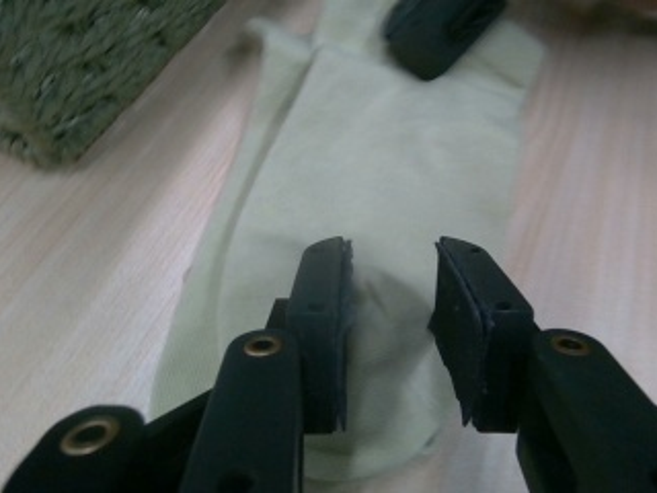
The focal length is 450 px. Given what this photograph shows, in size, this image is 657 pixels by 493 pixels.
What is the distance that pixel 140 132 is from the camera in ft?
0.486

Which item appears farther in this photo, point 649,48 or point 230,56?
point 649,48

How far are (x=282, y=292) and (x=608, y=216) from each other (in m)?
0.123

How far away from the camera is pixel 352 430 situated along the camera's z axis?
0.308 ft

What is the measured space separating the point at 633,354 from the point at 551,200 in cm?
5.7

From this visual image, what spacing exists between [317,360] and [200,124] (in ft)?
0.360

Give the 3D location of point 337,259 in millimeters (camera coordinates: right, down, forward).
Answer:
(2, 3, 90)

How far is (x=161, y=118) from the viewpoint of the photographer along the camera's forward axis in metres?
0.152

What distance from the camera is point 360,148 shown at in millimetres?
152

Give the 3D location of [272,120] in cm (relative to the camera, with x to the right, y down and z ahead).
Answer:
(-2.0, -4.4, 15.7)

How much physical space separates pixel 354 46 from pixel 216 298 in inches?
4.55

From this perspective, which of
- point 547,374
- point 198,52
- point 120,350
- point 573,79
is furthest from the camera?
point 573,79

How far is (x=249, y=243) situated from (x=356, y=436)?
2.34 inches

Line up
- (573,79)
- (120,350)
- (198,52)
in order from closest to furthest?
(120,350), (198,52), (573,79)

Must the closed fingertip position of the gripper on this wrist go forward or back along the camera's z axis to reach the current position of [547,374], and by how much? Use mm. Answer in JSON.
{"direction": "back", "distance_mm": 51}

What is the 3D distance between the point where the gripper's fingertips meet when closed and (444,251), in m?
0.024

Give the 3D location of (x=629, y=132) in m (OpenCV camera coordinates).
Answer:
(0.124, -0.047, 0.176)

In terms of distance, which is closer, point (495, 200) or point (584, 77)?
point (495, 200)

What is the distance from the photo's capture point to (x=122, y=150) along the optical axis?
0.473ft

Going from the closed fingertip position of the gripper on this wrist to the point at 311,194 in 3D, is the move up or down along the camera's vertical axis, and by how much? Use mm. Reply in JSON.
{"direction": "up", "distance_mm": 24}

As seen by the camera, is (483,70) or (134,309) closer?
(134,309)

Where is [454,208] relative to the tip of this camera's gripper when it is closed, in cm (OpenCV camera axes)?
(2.7, -2.0, 3.4)

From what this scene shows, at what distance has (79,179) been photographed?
13.8 centimetres

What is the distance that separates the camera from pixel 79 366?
0.114 metres

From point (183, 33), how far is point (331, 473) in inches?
6.00

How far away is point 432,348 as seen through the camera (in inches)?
4.08

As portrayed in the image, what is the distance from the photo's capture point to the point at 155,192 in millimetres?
139
